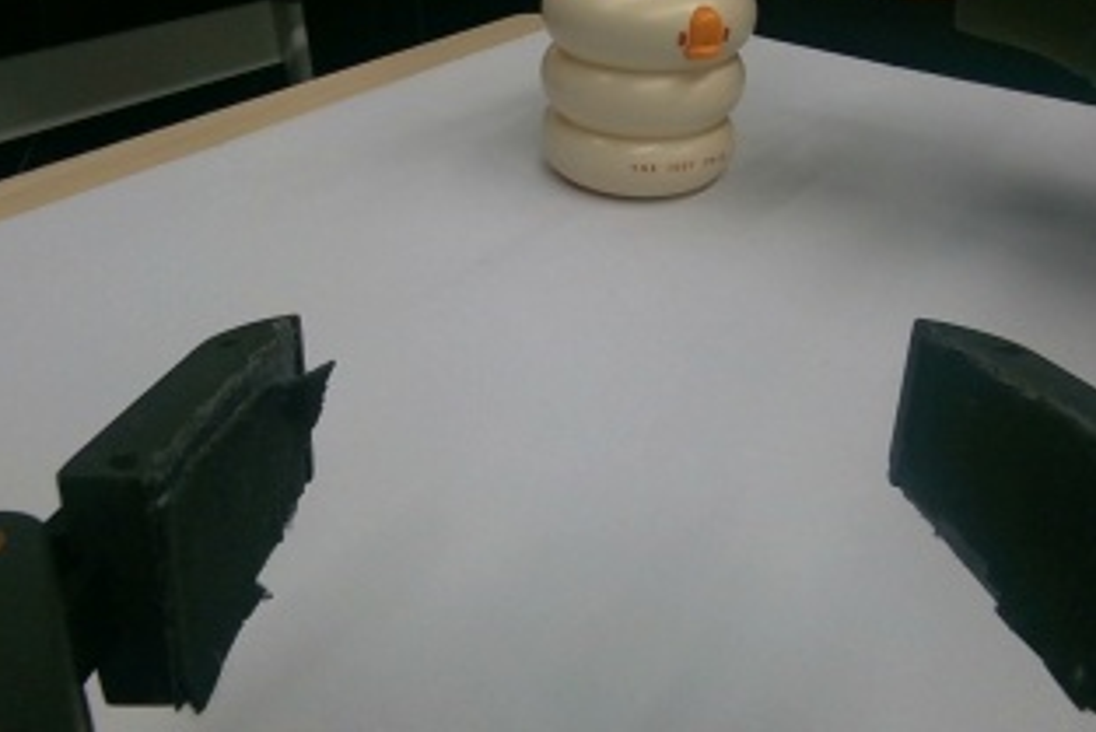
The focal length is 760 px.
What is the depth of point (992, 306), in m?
0.319
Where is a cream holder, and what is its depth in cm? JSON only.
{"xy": [642, 64], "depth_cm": 34.1}
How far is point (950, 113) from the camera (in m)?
0.482
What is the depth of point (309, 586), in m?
0.208
